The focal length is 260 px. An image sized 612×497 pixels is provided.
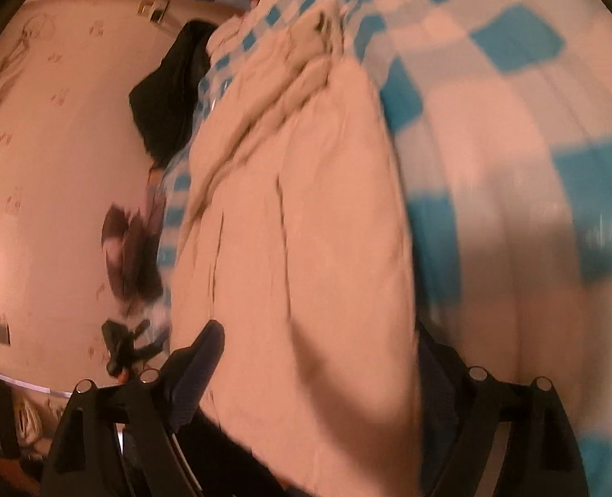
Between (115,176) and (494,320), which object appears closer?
(494,320)

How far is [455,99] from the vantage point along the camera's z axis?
109 mm

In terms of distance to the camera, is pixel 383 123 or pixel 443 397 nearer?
pixel 443 397

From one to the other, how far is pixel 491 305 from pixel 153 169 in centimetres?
110.7

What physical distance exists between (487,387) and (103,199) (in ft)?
3.764

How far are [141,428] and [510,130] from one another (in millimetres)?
180

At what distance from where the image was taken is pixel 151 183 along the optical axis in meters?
0.844

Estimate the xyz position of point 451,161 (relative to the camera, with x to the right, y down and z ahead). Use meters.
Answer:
(0.073, -0.045, 0.109)

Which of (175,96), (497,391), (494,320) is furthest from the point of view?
(175,96)

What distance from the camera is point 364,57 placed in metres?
0.180

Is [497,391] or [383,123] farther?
[383,123]

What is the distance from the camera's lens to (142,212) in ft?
2.023

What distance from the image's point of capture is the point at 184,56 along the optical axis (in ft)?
2.175

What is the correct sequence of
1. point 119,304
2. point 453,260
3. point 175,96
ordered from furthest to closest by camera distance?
point 175,96
point 119,304
point 453,260

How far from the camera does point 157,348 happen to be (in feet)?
1.691

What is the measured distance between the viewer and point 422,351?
0.094 m

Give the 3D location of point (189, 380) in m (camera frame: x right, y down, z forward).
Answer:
(-0.044, 0.049, 0.080)

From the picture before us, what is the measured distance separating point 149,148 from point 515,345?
1.149 meters

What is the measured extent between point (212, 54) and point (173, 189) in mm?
497

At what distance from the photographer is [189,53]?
66.3 centimetres

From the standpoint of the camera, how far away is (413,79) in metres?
0.134

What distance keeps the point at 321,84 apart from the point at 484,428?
0.915 ft

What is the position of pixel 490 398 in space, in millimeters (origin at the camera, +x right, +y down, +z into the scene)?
(58, 47, 54)
